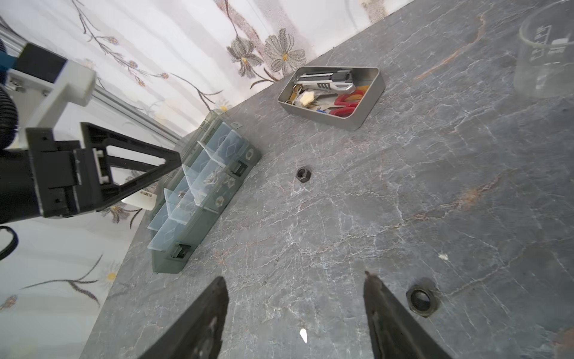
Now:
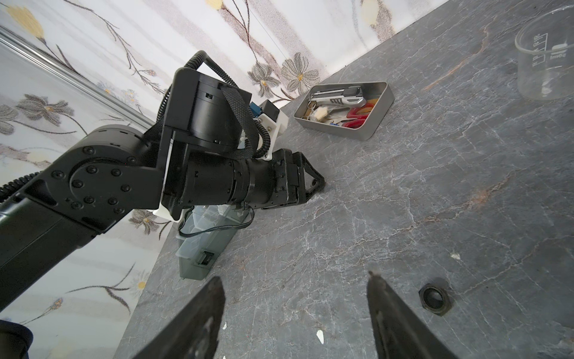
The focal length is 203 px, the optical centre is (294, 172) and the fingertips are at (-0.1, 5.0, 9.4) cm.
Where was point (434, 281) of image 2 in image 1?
[421, 282]
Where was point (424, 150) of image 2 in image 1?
[414, 144]
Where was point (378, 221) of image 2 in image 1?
[365, 218]
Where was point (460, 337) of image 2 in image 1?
[445, 338]
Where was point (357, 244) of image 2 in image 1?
[343, 241]
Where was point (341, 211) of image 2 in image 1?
[327, 206]
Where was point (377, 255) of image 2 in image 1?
[364, 253]
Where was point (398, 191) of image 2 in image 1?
[387, 186]
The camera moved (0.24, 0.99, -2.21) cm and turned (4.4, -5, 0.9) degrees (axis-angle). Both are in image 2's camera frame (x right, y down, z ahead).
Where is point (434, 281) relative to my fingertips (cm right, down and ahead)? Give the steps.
Match in image 1: (421, 282)
Lens distortion: small
Without the rotation = (421, 282) rotated by (-4.4, 5, -0.9) degrees = (456, 309)
Disparity in y = 309 − 281 = 28 px
Pixels from centre = 309 − 172 = 137 px
Depth = (focal length × move down − pixels from centre × move ahead) / disparity = (203 × 0.99 − 137 × (-2.21)) / 28 = (200.97 − (-302.77)) / 28 = 503.74 / 28 = 18.0 cm
Right of the camera ≈ 12.4 cm
Down from the camera ≈ 9.1 cm
Offset = (right, down, depth) − fingertips = (12.4, 9.1, 18.0) − (-0.1, 5.0, 9.4) = (12.5, 4.1, 8.6) cm
Would the fingertips close on that exact spot? no
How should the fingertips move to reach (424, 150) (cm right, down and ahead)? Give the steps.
Match in image 1: (414, 144)
Lens distortion: small
Without the rotation = (414, 144) rotated by (-4.4, 5, -0.9) degrees = (438, 156)
Disparity in x = 438 − 424 = 14 px
Pixels from centre = 438 − 294 = 144 px
Depth = (focal length × move right − pixels from centre × move ahead) / disparity = (203 × 0.24 − 144 × (-2.21)) / 14 = (48.72 − (-318.24)) / 14 = 366.96 / 14 = 26.2 cm
Right of the camera ≈ 16.7 cm
Down from the camera ≈ -2.7 cm
Offset = (right, down, depth) − fingertips = (16.7, -2.7, 26.2) − (-0.1, 5.0, 9.4) = (16.8, -7.7, 16.8) cm
Would the fingertips close on that exact spot? no
